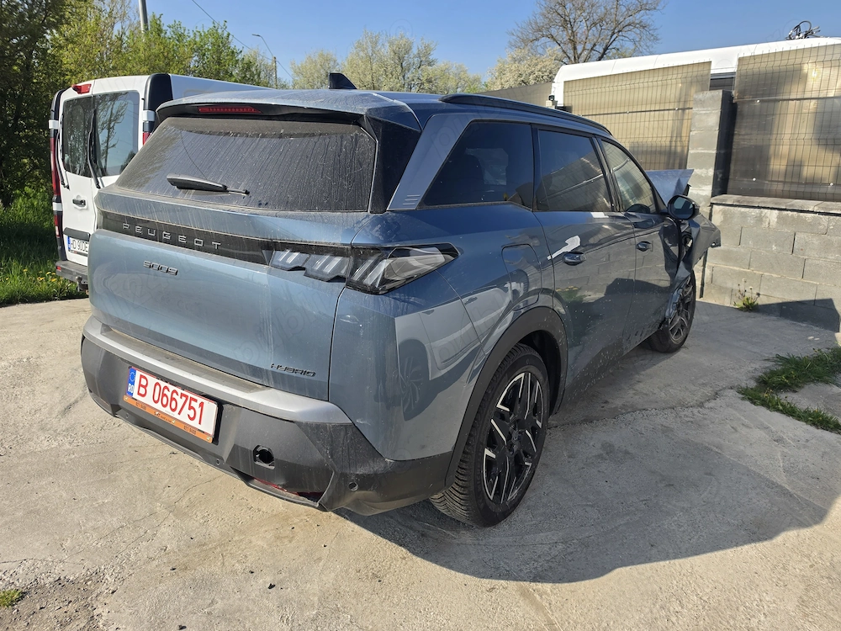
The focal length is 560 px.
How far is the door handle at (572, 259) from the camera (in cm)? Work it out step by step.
Endpoints: (562, 259), (585, 259)
Real size ≈ 9.5 cm
Apparent size = 585 − 562 = 23 px
Distance from the camera = focal length × real size / apparent size = 560 × 9.5 / 23 = 231.3 cm
